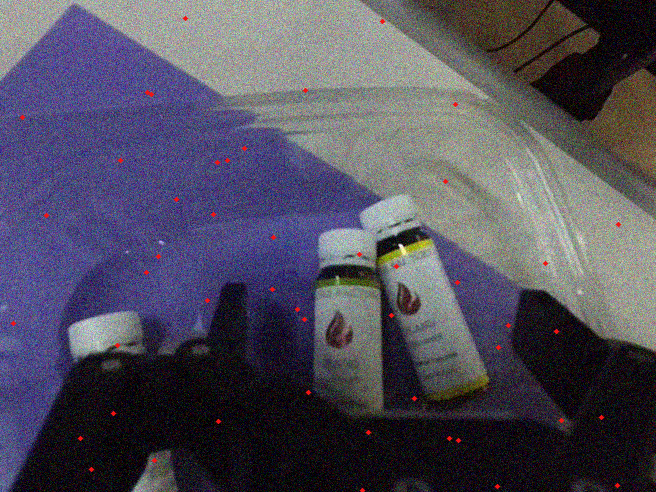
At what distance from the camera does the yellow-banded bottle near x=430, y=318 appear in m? approximately 0.183 m
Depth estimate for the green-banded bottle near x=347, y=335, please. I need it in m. approximately 0.174 m
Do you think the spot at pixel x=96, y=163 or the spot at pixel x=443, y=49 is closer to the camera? the spot at pixel x=96, y=163
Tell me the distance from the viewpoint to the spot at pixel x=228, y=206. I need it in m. approximately 0.193 m
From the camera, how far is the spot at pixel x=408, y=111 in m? approximately 0.235 m
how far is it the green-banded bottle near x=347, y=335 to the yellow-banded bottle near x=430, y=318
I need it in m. approximately 0.031 m
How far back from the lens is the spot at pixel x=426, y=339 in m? approximately 0.183 m
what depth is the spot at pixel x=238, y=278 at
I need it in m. approximately 0.186 m
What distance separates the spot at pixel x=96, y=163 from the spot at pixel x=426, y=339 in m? approximately 0.137 m
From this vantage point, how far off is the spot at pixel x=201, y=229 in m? approximately 0.187 m
